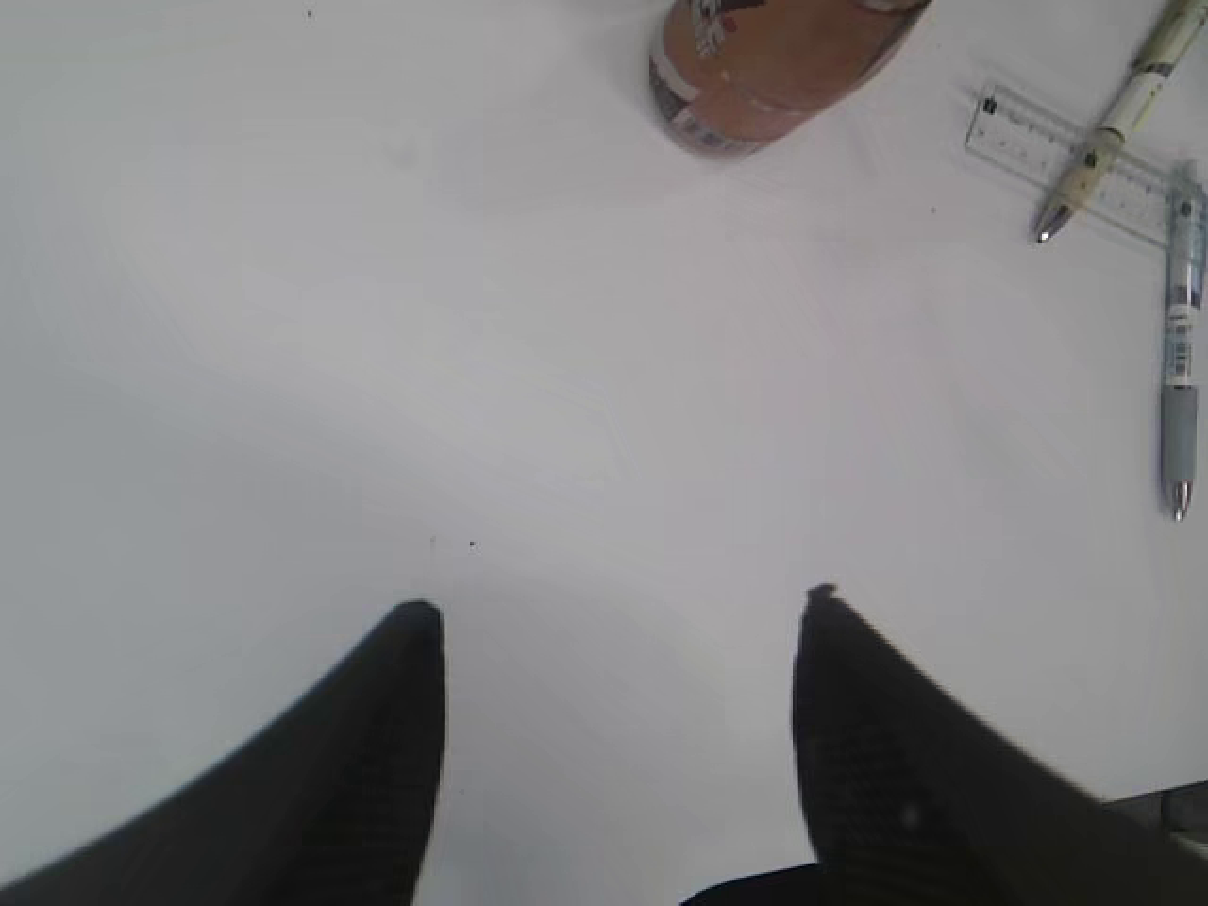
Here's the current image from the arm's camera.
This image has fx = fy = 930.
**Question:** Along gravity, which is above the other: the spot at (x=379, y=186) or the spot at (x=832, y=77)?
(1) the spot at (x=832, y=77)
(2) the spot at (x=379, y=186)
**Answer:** 1

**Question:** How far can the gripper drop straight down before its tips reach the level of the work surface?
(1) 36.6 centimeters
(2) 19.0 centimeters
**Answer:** 2

